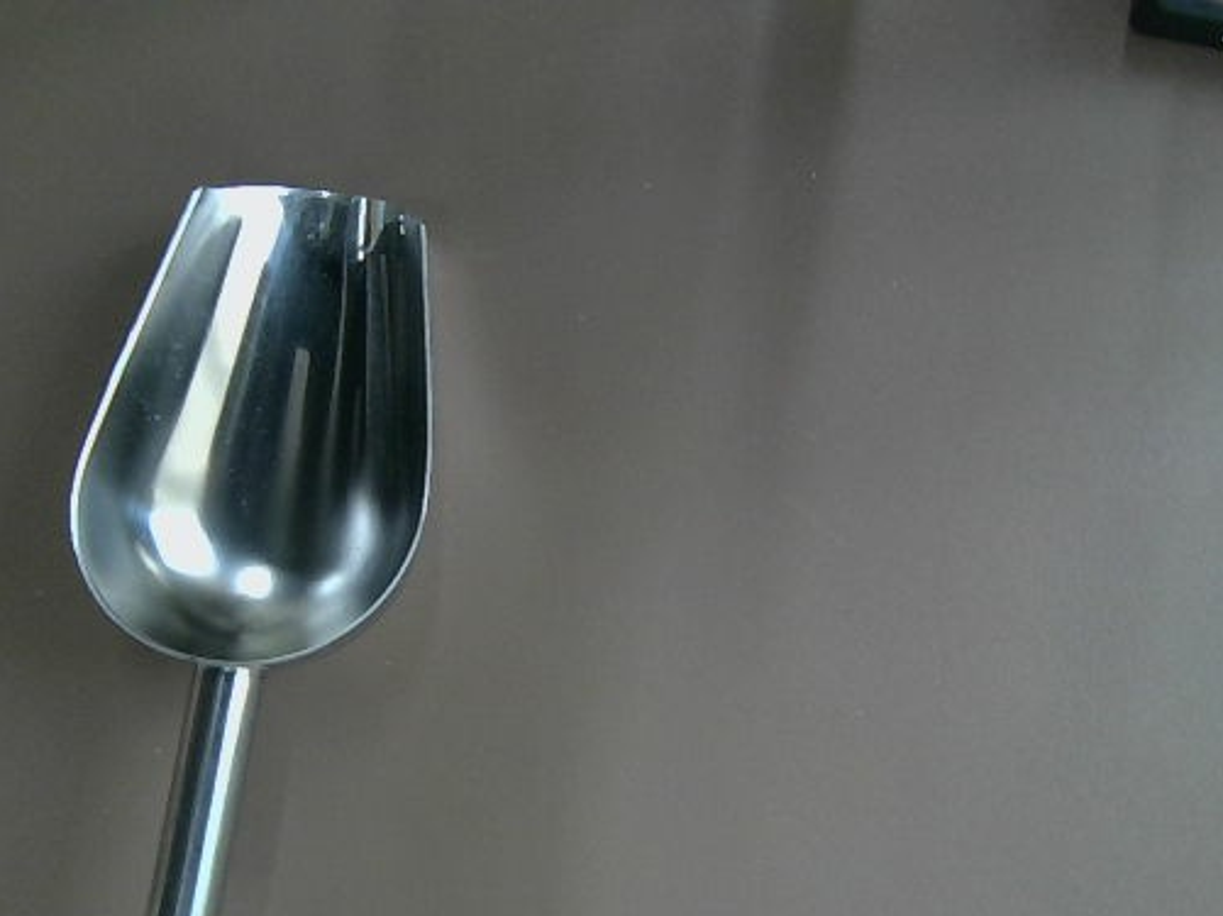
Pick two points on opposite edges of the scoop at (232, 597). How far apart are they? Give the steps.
True span ≈ 7.7 cm
Edge pixels: (72, 536), (339, 638)
Apparent span = √((339 - 72)² + (638 - 536)²) = 286 px
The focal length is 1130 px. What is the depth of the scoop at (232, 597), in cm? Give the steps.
Distance = focal length · true span / apparent span = 1130 · 7.7 / 286 = 30.4 cm
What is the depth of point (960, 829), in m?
0.34
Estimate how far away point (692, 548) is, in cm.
34.3
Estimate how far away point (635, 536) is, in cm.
34.4
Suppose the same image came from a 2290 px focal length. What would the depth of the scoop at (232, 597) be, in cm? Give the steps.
Distance = focal length · true span / apparent span = 2290 · 7.7 / 286 = 61.7 cm
